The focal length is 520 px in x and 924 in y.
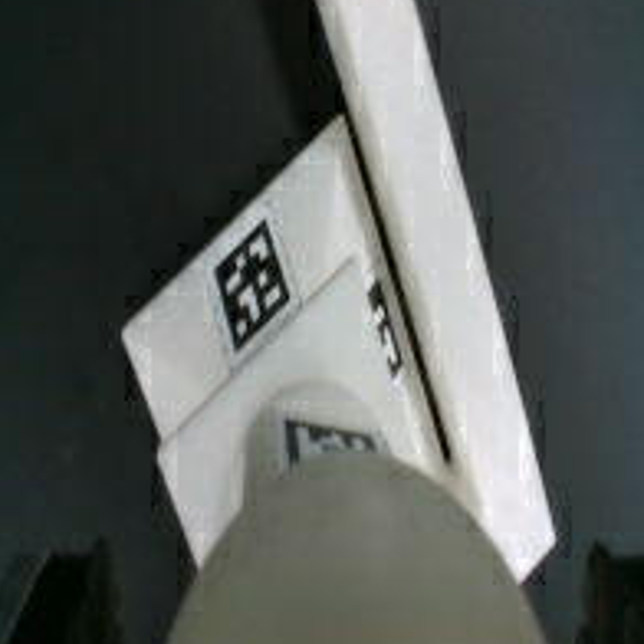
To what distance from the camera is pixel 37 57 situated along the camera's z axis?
16.7 centimetres

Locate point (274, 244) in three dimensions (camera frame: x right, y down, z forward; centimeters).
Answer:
(-1.6, -1.4, 17.2)

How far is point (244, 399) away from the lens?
126 mm

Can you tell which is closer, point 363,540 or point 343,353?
point 363,540

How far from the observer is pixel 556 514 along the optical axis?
211mm

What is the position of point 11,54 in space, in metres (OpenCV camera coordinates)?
(-0.100, -0.049, 0.166)

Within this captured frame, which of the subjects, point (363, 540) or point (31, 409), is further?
point (31, 409)

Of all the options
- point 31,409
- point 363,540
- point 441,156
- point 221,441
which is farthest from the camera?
point 31,409

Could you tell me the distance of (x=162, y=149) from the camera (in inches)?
6.90

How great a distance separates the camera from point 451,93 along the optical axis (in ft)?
0.612

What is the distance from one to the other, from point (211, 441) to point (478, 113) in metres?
0.120

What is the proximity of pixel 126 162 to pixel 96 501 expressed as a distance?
6.9cm

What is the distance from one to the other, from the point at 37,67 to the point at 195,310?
67mm

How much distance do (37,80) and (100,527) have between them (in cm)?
8.9

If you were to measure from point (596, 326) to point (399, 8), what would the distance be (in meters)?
0.112

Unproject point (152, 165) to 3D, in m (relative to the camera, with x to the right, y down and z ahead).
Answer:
(-0.057, -0.030, 0.175)

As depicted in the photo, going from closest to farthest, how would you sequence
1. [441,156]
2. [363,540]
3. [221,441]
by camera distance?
[363,540]
[221,441]
[441,156]

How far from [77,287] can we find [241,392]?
8.3 cm

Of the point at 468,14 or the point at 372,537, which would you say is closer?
the point at 372,537

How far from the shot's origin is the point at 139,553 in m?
0.190

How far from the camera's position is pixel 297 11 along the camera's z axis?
0.578 ft

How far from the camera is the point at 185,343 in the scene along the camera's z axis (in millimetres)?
172

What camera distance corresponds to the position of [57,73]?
0.168 metres
